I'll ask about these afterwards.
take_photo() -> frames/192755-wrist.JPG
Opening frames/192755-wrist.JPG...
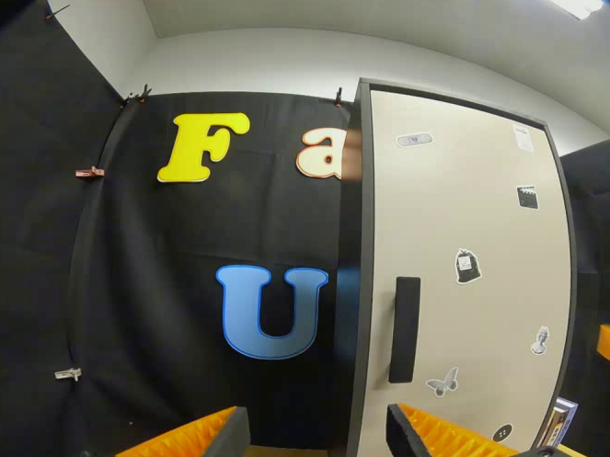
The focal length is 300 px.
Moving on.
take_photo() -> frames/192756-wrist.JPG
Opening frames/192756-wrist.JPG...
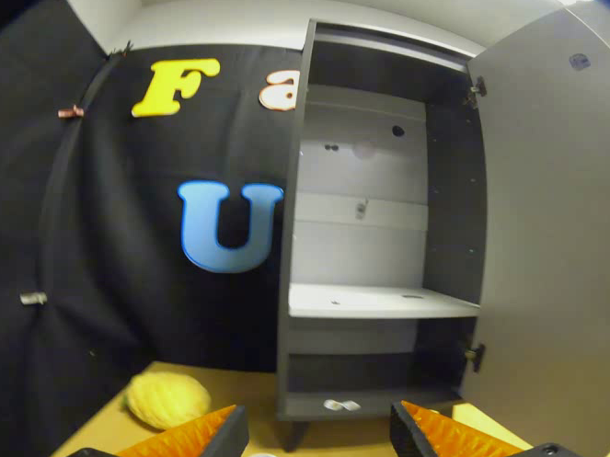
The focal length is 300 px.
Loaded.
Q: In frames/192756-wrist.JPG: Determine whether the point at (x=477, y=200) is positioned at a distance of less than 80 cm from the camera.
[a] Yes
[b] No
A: [a]
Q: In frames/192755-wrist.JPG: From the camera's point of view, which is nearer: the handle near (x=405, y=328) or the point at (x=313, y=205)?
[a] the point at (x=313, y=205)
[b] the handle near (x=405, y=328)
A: [b]
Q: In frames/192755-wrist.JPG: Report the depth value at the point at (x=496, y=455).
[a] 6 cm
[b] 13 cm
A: [a]
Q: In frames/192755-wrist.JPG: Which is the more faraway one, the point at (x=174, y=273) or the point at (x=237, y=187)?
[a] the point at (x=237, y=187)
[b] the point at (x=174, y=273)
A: [a]
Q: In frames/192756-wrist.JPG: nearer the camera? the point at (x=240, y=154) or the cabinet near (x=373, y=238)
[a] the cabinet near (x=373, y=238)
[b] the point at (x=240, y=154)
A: [a]
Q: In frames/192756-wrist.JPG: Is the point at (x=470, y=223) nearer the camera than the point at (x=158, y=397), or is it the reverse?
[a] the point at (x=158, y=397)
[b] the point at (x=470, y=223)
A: [a]
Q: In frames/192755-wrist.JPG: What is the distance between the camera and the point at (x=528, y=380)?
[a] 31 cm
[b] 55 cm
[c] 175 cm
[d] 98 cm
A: [a]
